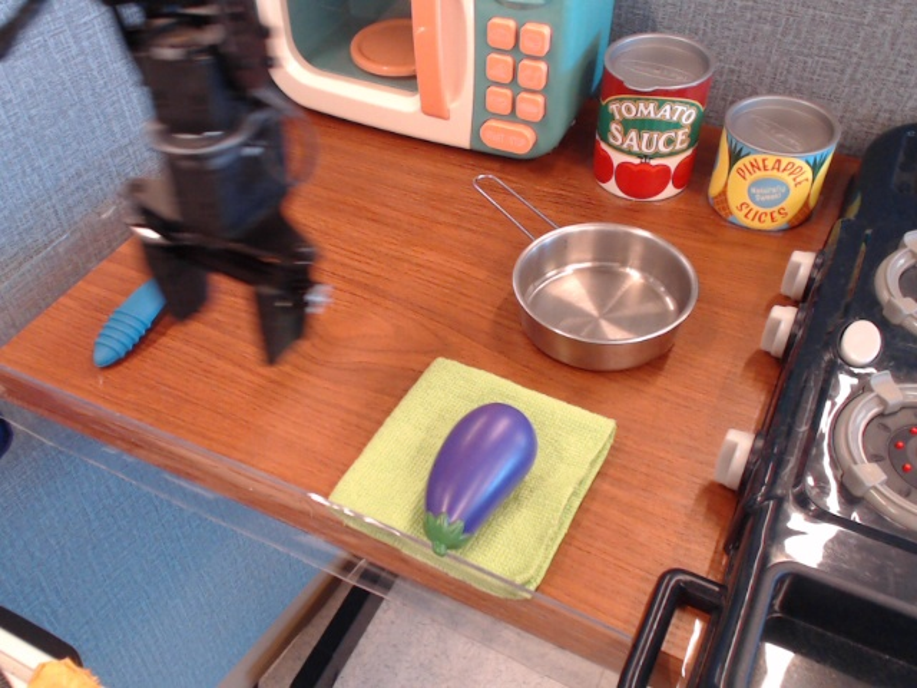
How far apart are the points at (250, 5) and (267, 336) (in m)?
0.138
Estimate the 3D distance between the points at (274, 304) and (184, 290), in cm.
7.0
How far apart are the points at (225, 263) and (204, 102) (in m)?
0.081
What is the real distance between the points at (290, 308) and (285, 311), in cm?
0.3
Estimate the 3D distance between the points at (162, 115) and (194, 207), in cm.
4.2
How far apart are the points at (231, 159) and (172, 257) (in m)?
0.074
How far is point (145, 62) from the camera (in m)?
0.317
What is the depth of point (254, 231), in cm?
36.6
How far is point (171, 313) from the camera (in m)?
0.416
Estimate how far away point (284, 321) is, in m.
0.374
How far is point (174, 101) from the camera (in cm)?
32.6
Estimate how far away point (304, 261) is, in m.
0.355
